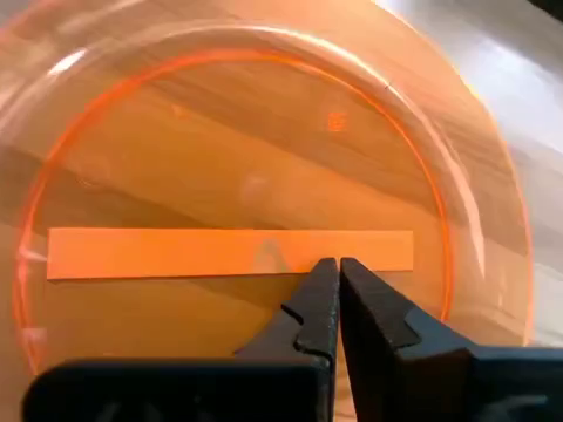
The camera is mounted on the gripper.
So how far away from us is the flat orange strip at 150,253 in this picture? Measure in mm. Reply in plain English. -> The flat orange strip at 150,253 lies at roughly 91 millimeters from the camera.
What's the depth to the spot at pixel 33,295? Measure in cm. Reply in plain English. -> Measured from the camera, the spot at pixel 33,295 is 8.0 centimeters away.
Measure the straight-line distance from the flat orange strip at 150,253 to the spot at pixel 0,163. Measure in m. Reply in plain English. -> The segment joining the flat orange strip at 150,253 and the spot at pixel 0,163 has a length of 0.035 meters.
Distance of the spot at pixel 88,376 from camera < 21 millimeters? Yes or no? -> No
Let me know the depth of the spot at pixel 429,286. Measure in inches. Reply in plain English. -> From the viewpoint of this photo, the spot at pixel 429,286 is 4.6 inches away.
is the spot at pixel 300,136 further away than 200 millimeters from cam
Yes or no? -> No
